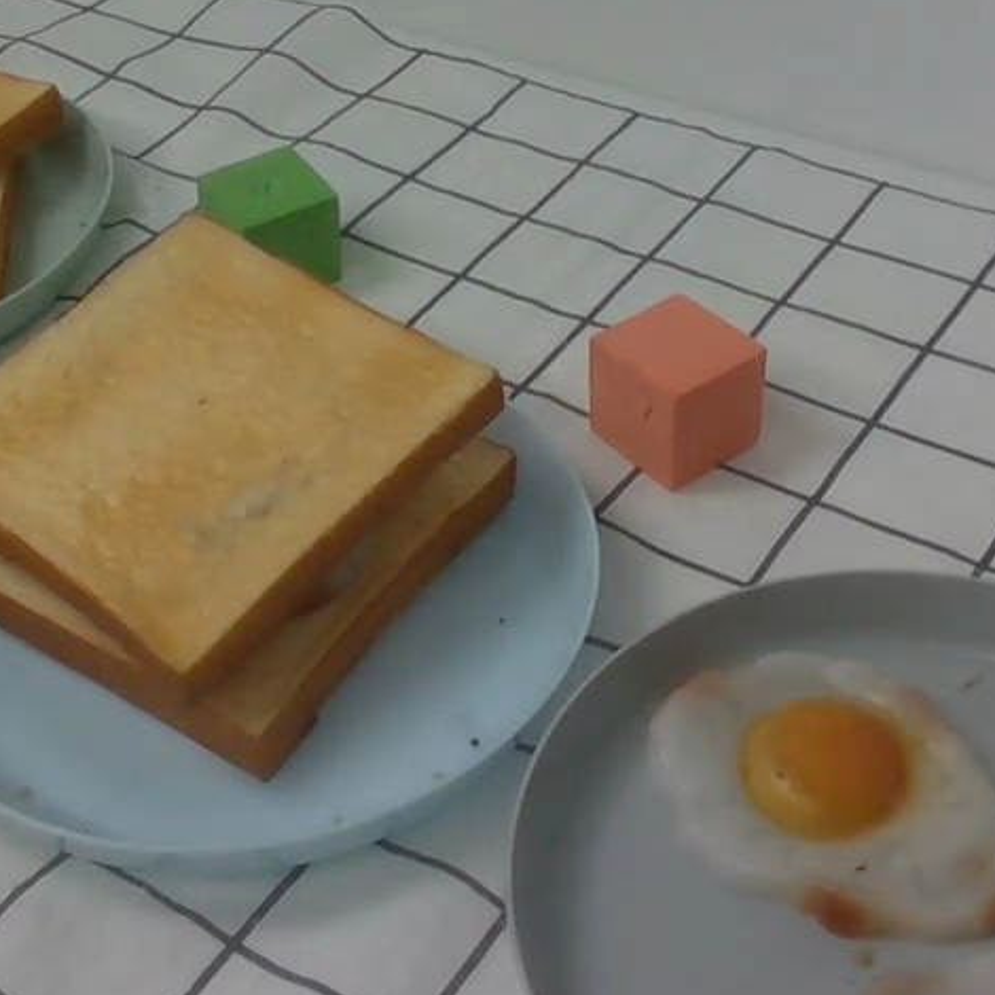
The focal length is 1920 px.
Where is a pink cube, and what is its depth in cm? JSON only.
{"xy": [678, 365], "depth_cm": 53.4}
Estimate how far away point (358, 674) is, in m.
0.491
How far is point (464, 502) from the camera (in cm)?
51.4
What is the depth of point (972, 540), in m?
0.521
